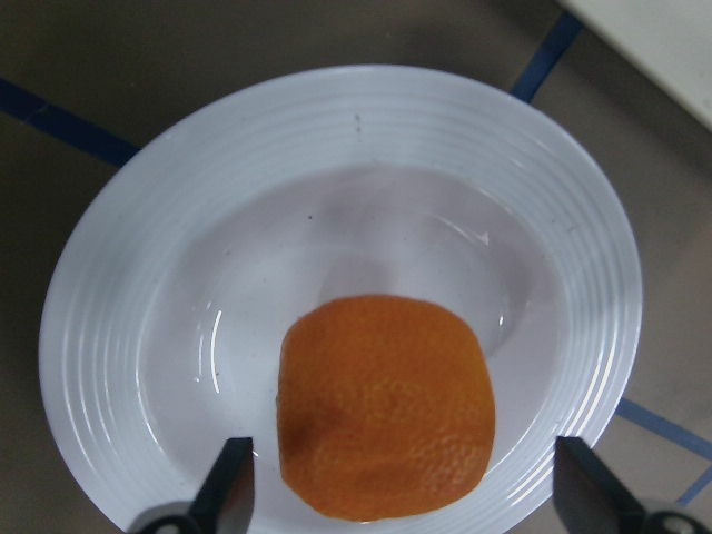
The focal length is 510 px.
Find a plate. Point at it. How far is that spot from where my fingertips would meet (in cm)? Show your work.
Where the fingertips would meet: at (398, 453), depth ≈ 16.0 cm
Plate: at (124, 256), depth ≈ 16.9 cm
Forward = object depth - fingertip depth = 16.9 - 16.0 = 0.9 cm
Right of the fingertips ≈ -8.9 cm
Down from the fingertips ≈ -6.2 cm
Distance = √(forward² + right² + down²) = √(0.9² + (-8.9)² + (-6.2)²) = 10.9 cm
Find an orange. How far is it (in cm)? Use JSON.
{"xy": [384, 407], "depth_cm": 16.4}
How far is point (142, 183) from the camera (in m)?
0.16
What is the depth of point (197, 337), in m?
0.20
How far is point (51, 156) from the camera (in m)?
0.18
